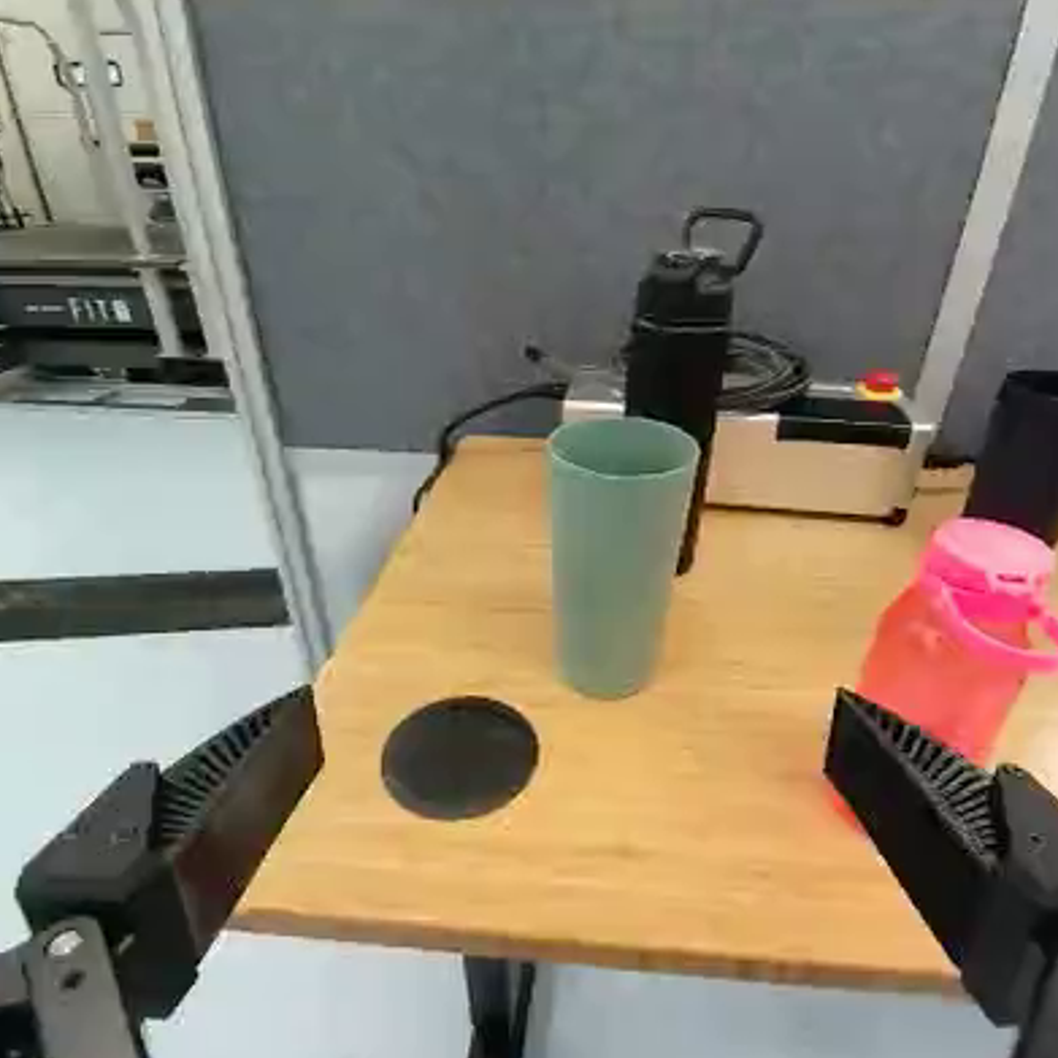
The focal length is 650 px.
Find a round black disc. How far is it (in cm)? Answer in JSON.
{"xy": [464, 759], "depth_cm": 38.4}
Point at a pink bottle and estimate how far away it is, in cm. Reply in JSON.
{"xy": [953, 656], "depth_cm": 27.7}
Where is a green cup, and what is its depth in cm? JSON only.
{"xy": [623, 564], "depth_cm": 36.7}
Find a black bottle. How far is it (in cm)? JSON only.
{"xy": [680, 399], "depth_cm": 47.2}
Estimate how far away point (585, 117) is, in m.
0.666
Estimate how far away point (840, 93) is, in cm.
63.6
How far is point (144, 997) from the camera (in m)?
0.110
